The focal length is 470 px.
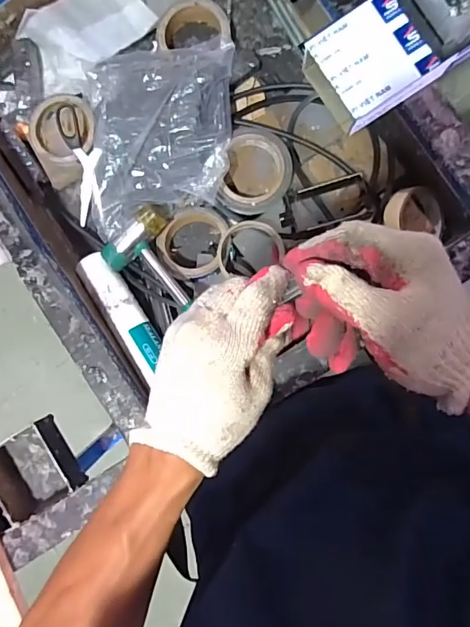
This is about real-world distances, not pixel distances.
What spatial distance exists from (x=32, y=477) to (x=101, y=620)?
345 mm

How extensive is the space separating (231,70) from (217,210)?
187mm

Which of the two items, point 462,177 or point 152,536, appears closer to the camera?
point 152,536

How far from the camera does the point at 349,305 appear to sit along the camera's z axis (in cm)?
30.6

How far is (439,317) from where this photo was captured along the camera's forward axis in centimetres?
29.2

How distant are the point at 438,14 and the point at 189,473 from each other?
49.5 centimetres

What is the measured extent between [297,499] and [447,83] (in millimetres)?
1418

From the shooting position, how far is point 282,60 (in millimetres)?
656

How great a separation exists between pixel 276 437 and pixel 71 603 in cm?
20.6

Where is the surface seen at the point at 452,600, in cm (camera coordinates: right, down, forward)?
(10.3, 13.6, 23.4)

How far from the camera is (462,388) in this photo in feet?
0.995

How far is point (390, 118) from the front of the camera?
0.606m

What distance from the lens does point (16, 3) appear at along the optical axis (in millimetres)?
616

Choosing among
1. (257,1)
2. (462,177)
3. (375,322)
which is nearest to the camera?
(375,322)

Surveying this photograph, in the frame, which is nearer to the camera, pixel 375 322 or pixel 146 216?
pixel 375 322

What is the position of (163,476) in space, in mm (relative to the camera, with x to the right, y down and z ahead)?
(-49, 111, 325)

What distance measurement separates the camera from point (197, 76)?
1.932 ft

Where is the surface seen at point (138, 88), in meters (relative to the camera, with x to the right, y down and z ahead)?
(-0.123, -0.287, 0.593)

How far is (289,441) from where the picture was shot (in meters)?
0.432

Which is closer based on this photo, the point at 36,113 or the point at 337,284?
the point at 337,284

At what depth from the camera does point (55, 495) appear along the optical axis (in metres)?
0.631

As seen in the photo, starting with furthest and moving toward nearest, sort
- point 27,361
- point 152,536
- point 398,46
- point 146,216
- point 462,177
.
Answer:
1. point 27,361
2. point 146,216
3. point 462,177
4. point 398,46
5. point 152,536

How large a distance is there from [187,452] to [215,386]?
0.166ft
